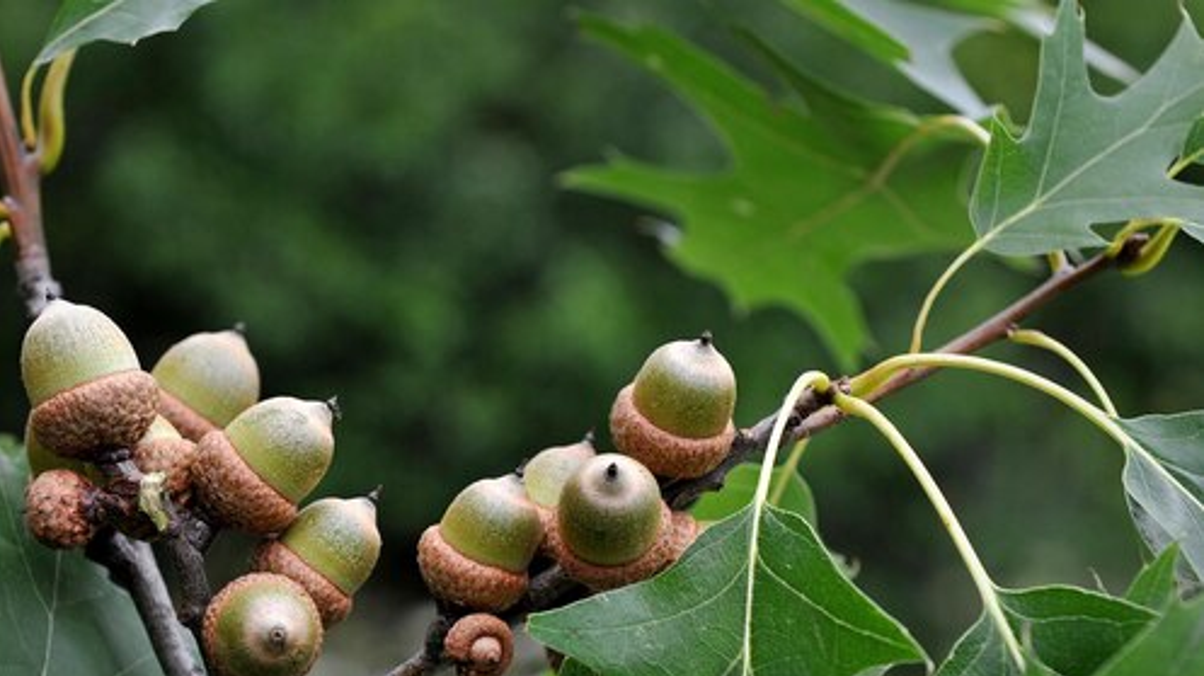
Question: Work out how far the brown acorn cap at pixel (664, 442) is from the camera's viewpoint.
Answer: 34.1 cm

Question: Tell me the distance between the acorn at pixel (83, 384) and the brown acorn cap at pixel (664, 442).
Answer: 7.2 cm

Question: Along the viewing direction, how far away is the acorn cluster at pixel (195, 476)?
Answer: 34.2 cm

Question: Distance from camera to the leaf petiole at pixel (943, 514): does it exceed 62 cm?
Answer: Nope

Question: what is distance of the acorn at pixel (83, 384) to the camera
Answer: 33.8 cm

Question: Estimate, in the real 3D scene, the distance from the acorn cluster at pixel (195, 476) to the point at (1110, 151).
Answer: 13.2 cm

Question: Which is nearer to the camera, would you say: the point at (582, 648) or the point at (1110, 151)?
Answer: The point at (582, 648)

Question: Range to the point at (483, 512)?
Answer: 33.8 cm

